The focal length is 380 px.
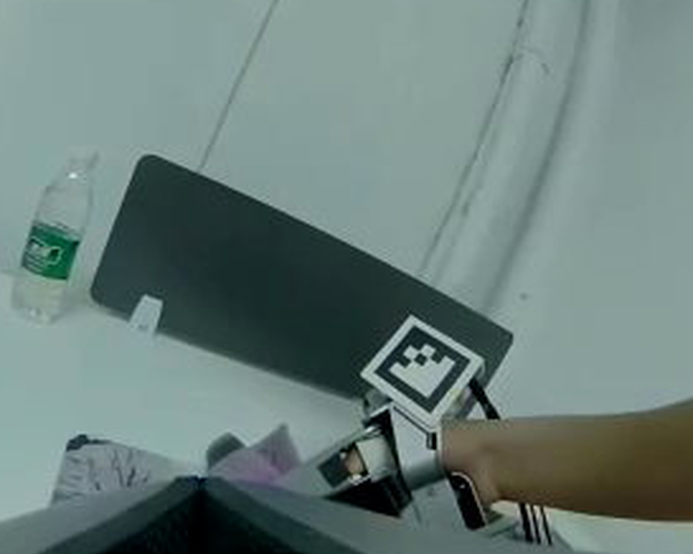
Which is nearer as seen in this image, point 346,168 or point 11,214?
point 11,214

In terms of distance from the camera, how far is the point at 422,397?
0.890 ft

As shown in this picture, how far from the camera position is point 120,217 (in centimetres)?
46.1

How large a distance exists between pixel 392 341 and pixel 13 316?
1.398 feet

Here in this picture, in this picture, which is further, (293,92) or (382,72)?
(382,72)

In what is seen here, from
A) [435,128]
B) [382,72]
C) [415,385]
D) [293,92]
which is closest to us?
[415,385]

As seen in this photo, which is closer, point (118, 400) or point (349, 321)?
point (118, 400)

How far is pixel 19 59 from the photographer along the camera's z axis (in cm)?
41.8

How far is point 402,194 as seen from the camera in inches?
31.53

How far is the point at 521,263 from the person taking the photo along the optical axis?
905 mm

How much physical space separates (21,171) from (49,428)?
18.86 inches

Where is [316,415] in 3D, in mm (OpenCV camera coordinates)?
(-39, 211, 576)

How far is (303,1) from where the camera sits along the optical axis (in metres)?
0.621

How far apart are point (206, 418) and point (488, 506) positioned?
0.296 meters

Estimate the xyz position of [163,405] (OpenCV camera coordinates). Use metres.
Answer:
(-0.192, 0.143, 0.370)

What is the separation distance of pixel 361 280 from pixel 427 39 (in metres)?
0.514

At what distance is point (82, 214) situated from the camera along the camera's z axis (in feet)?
1.217

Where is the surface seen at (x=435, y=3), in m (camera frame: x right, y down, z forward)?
(0.217, -0.550, 0.742)

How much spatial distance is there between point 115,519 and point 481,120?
94.3 cm

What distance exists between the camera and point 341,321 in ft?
2.141

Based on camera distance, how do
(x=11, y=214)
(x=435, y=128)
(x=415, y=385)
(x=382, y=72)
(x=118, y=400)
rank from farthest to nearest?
(x=435, y=128)
(x=382, y=72)
(x=11, y=214)
(x=118, y=400)
(x=415, y=385)

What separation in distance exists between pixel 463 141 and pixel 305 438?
67.8 centimetres

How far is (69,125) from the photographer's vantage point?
19.11 inches
